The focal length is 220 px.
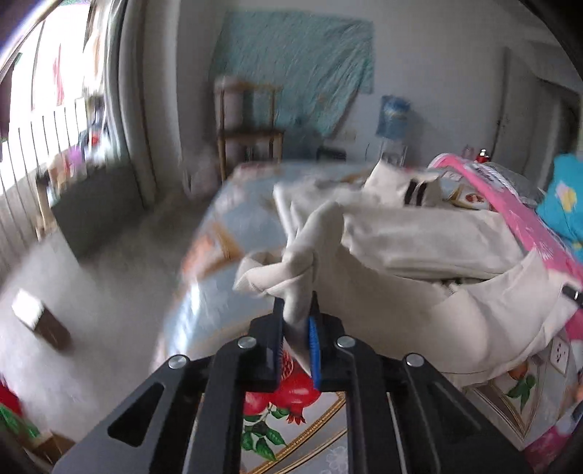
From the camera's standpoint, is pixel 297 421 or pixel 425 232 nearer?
pixel 297 421

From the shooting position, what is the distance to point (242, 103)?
1558 mm

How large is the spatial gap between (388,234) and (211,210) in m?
0.290

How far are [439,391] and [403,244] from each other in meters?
0.250

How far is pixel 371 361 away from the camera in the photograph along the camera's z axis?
0.064 metres

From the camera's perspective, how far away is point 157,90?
3.474 ft

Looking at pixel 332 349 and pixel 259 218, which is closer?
pixel 332 349

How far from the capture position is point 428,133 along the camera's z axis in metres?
1.585

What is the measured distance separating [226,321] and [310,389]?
0.327 ft

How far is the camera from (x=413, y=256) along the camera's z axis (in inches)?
9.85

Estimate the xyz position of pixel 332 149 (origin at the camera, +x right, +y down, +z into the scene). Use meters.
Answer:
(0.339, -0.774, 1.677)

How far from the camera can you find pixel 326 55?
4.267 ft

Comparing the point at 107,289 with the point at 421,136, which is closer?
the point at 107,289

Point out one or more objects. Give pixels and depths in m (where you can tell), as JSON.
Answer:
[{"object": "dark cabinet", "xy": [91, 204]}, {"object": "fruit-patterned table cover", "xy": [219, 226], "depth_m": 0.319}, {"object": "wooden stool", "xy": [248, 128], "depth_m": 1.298}, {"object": "small box", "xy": [40, 321]}, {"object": "cream zip jacket", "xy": [419, 241], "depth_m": 0.278}, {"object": "water bottle", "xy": [394, 117]}]

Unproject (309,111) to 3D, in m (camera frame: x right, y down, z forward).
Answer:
(0.161, -1.115, 1.628)

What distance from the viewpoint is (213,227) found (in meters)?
0.320

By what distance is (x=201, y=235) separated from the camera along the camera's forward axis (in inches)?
12.33

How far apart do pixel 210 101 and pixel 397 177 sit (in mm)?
1743
